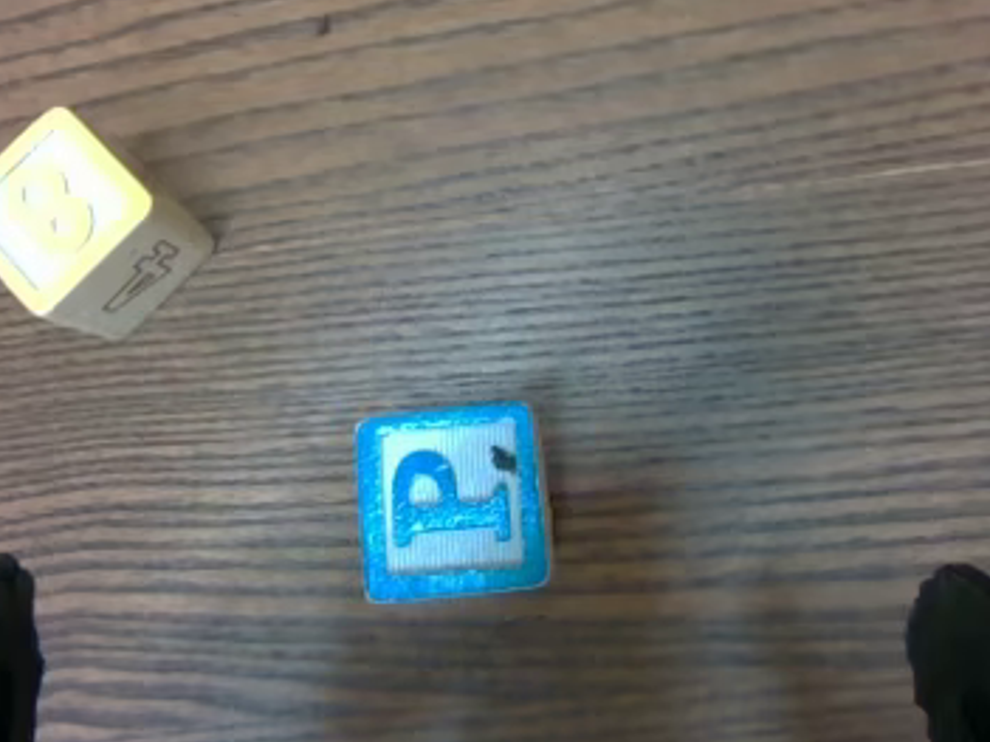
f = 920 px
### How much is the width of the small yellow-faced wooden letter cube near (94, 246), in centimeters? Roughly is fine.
Approximately 4 cm.

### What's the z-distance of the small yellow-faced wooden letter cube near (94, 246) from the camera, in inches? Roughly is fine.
Approximately 7 in.

